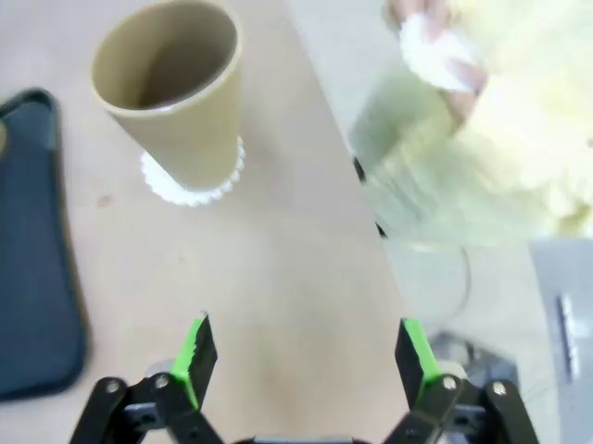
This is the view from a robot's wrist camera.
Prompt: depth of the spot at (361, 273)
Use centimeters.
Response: It's roughly 29.4 cm from the lens.

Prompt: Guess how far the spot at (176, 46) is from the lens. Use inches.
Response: 7.3 in, roughly.

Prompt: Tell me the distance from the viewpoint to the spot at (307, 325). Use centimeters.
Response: That's 28.1 cm.

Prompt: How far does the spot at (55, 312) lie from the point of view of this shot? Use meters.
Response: I'd estimate 0.255 m.

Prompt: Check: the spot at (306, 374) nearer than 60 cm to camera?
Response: Yep.

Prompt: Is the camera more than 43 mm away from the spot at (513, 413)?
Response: Yep.

